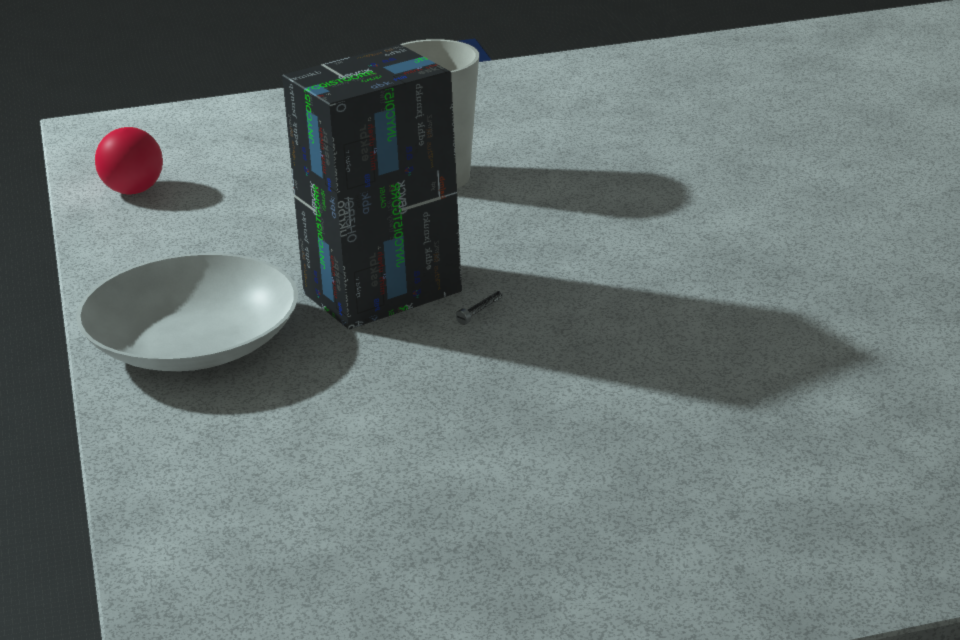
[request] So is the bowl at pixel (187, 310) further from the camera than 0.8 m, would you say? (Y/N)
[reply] Y
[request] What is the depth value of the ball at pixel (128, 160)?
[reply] 1.49 m
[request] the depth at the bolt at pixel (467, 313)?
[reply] 1.30 m
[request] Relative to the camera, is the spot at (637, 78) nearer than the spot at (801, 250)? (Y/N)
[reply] N
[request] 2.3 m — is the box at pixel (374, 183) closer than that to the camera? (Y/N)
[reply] Y
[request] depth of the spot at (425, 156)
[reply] 1.28 m
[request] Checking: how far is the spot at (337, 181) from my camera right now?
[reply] 1.24 m
